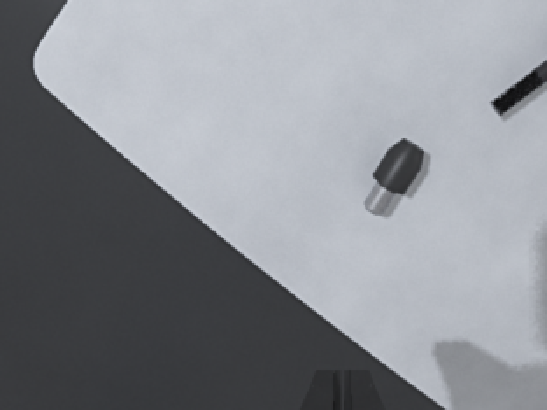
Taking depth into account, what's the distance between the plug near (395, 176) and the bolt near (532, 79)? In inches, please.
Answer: 3 in
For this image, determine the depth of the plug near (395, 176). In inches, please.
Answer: 9 in
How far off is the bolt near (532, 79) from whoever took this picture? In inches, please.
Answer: 8 in
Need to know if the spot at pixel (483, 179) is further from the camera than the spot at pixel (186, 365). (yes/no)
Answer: no
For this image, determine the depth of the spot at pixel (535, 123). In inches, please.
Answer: 9 in
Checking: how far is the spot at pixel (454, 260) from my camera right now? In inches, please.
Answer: 10 in
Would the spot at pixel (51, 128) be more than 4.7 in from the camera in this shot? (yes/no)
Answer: yes
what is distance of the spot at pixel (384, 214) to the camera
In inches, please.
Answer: 10 in
